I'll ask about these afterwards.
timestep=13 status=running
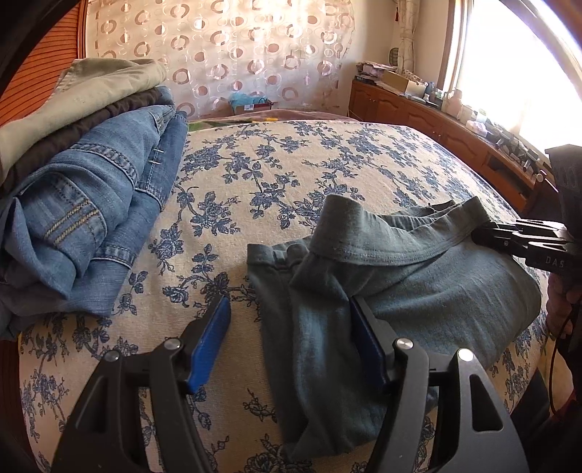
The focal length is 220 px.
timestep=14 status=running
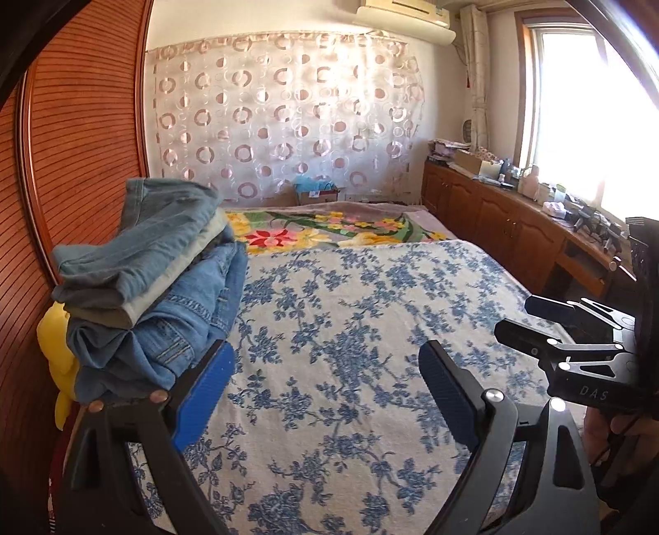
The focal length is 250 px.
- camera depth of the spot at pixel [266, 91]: 1.55 meters
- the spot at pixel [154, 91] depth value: 1.29 meters
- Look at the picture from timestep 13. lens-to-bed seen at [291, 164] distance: 0.24 meters
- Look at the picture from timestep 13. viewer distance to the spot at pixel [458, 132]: 0.98 meters
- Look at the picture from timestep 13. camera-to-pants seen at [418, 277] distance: 0.13 meters
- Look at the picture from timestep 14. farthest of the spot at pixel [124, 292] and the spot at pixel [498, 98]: the spot at pixel [498, 98]
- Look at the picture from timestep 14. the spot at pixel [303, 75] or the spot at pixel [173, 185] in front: the spot at pixel [173, 185]
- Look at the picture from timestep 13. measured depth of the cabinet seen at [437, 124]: 1.11 meters
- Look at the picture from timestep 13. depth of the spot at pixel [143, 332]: 0.11 meters
